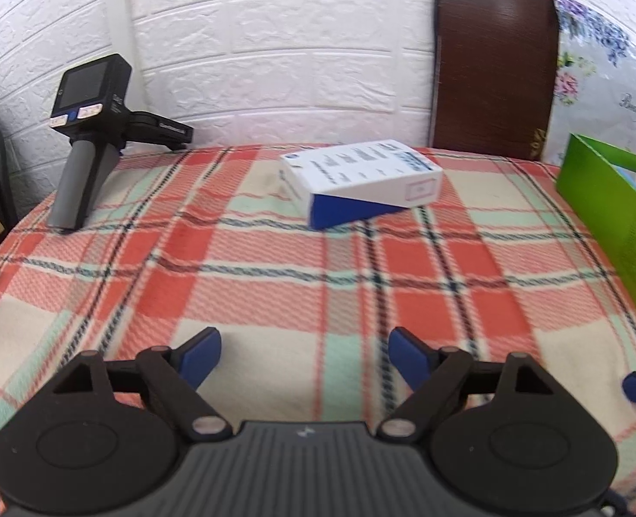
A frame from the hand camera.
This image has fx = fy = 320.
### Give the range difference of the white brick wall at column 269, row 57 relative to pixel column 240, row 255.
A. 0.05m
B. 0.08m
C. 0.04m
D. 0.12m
D

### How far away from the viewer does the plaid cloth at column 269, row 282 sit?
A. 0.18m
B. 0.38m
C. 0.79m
A

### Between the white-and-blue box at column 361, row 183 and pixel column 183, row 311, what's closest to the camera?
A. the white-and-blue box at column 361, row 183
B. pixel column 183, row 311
B

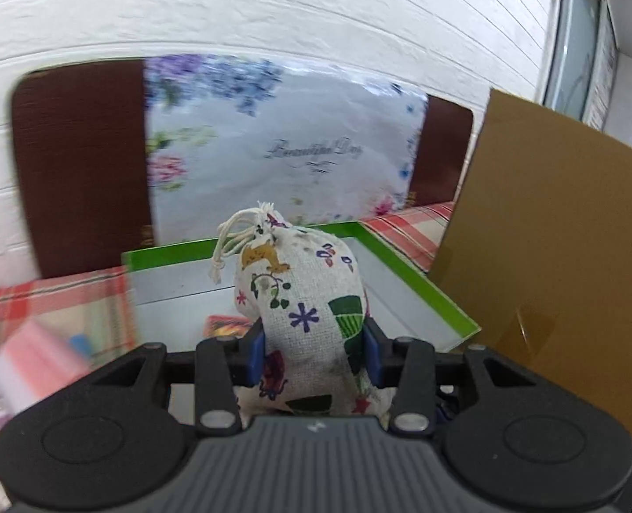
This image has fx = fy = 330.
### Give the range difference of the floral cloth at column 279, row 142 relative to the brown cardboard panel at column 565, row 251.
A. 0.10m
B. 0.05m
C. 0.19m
C

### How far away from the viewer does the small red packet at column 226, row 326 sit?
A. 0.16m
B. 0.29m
B

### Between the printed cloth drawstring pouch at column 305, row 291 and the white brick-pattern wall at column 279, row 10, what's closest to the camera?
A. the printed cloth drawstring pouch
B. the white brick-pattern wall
A

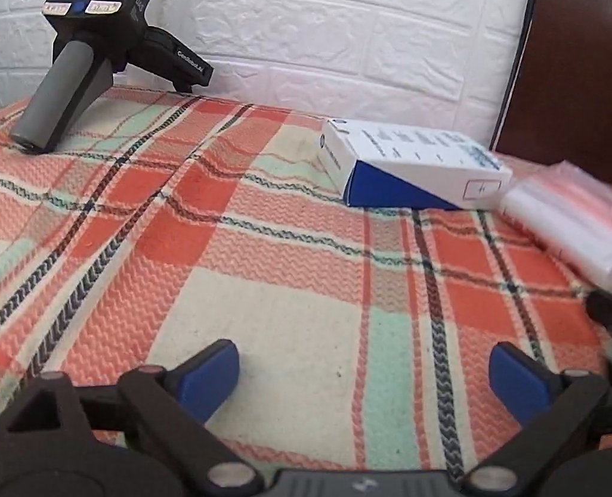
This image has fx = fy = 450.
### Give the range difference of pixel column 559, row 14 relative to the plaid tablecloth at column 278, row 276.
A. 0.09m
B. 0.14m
B

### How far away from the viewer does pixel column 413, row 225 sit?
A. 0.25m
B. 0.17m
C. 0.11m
A

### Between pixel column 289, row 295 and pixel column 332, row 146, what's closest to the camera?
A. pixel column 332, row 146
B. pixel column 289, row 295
B

